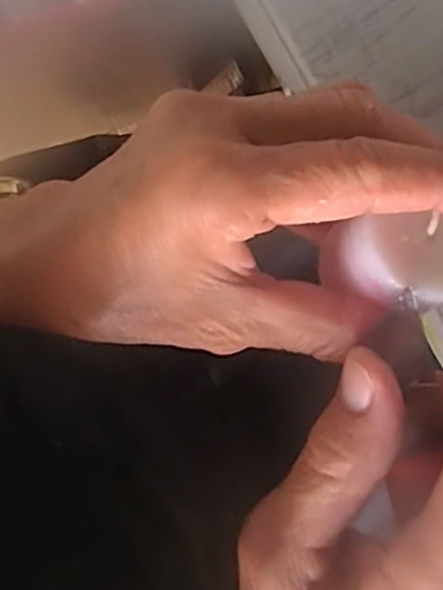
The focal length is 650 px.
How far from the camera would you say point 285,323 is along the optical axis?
0.581ft

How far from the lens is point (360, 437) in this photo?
0.161 metres

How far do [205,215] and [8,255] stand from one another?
0.255ft

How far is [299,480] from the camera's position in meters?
0.169

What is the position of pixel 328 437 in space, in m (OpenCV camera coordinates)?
(0.027, 0.033, 0.165)

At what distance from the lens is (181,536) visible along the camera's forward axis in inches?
12.97

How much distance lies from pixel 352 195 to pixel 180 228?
4.2 cm

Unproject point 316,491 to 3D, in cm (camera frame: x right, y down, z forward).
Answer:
(2.4, 4.5, 16.6)

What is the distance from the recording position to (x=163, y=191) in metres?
0.153

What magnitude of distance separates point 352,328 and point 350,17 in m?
0.168

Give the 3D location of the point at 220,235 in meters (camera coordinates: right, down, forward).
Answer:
(0.000, -0.015, 0.154)

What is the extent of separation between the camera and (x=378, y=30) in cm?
26.9

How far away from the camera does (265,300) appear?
6.93 inches

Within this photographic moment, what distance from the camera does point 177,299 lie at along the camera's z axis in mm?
175

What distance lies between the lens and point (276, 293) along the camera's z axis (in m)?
0.177
